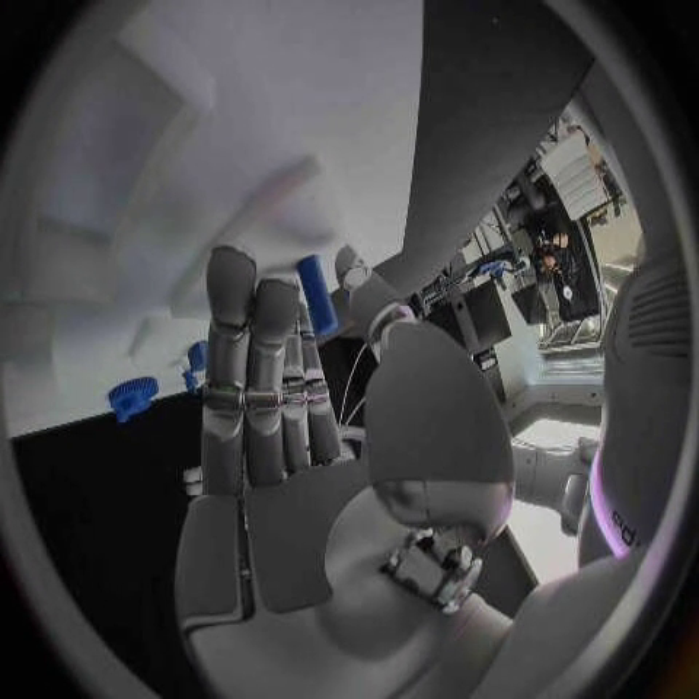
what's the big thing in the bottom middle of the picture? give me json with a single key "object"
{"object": "robot hand"}

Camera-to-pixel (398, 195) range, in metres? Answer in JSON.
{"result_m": 0.113}

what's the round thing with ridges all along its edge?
it looks like a blue gear.

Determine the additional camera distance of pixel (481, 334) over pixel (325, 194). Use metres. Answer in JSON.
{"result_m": 0.878}

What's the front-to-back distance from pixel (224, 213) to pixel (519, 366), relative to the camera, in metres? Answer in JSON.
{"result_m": 2.416}

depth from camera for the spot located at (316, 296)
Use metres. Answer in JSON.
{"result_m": 0.118}

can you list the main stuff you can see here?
robot hand, blue plastic parts, white surface, cluttered background equipment

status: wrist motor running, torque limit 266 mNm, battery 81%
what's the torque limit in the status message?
the torque limit is 266 mNm.

